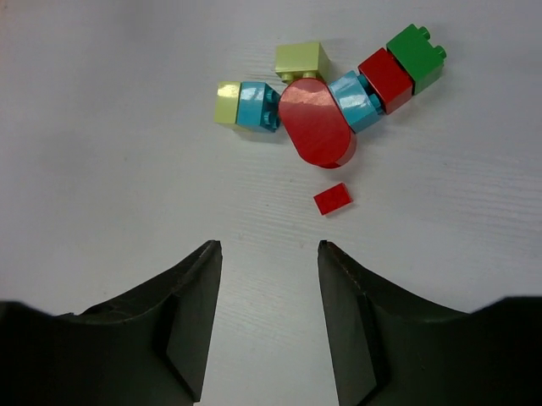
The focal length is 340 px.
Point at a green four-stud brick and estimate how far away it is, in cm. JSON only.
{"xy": [422, 61], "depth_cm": 20.0}
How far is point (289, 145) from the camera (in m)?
0.27
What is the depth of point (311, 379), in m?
0.26
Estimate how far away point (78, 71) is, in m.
0.35
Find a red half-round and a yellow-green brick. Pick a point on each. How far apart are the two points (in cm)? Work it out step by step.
Red half-round: pixel (313, 120), depth ≈ 22.6 cm
Yellow-green brick: pixel (298, 61), depth ≈ 23.0 cm
Offset across the image ≈ 4.3 cm
Depth offset = 23.0 − 22.6 = 0.4 cm
Total distance = √(offset across the image² + depth offset²) = √(4.3² + 0.4²) = 4.3 cm
